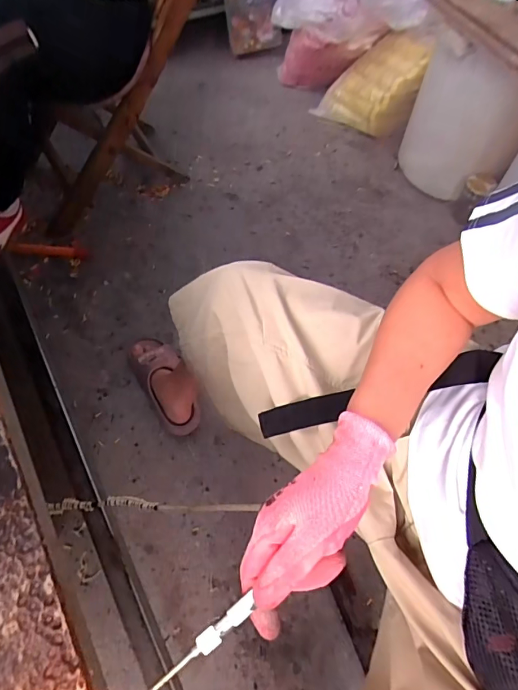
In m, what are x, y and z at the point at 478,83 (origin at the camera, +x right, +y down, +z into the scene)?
(0.472, -0.563, 0.952)

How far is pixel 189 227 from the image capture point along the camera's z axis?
1164mm

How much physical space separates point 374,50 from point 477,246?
1214mm

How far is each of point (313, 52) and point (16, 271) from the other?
101.6cm

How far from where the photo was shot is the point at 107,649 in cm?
75.2

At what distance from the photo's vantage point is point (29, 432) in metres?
0.880

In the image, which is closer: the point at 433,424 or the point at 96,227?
the point at 433,424

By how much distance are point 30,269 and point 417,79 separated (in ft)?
3.824

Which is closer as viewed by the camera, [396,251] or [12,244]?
[12,244]

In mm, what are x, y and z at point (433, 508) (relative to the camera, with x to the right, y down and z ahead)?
(162, 152, 410)

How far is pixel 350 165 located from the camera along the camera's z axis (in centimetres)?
133.6

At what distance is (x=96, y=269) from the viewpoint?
3.656 feet

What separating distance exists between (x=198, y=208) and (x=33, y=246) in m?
0.430

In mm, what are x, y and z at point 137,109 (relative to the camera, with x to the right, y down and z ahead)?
(-281, -547, 1029)

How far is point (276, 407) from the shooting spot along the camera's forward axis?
1.757ft

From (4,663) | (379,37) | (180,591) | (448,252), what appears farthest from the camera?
(379,37)

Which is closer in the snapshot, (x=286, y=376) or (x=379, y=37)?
(x=286, y=376)

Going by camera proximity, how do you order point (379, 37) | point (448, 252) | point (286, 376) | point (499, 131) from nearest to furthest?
point (448, 252) < point (286, 376) < point (499, 131) < point (379, 37)

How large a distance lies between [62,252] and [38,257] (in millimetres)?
59

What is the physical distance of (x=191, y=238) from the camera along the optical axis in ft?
3.710

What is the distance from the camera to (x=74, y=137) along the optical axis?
1098mm

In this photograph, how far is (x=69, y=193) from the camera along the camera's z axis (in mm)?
1268

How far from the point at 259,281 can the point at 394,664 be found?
1.434 ft
